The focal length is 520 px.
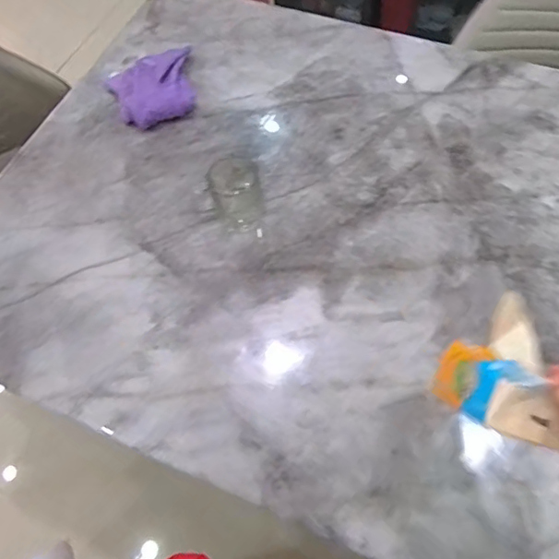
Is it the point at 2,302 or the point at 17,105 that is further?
the point at 17,105

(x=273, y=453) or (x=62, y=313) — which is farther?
(x=62, y=313)

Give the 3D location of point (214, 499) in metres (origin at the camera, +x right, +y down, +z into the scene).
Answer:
(-0.174, 0.593, 1.500)

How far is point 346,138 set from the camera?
939 millimetres

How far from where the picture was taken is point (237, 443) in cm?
72.9

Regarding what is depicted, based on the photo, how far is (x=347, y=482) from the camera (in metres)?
0.68

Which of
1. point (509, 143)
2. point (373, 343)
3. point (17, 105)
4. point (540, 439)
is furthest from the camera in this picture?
point (17, 105)

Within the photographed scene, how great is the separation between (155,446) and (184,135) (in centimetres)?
54.7

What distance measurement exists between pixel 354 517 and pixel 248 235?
0.44 meters

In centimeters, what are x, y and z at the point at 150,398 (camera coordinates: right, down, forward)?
(-17.8, 16.2, 75.5)

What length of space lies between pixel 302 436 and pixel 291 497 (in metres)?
0.07

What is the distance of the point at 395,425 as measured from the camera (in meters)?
0.70

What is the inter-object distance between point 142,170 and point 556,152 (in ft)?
2.43

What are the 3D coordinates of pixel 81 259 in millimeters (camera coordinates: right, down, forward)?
(-318, -35, 851)

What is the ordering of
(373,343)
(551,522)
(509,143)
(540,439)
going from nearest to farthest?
(540,439) → (551,522) → (373,343) → (509,143)

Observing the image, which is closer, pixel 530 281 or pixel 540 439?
pixel 540 439

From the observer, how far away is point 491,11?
0.97 meters

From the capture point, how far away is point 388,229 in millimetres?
839

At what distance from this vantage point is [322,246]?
84.3 centimetres

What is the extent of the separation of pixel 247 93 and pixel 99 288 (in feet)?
1.53

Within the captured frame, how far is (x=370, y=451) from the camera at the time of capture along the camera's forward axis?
0.69m

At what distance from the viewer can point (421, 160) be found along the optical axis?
894 millimetres

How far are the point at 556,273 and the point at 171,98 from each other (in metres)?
0.73
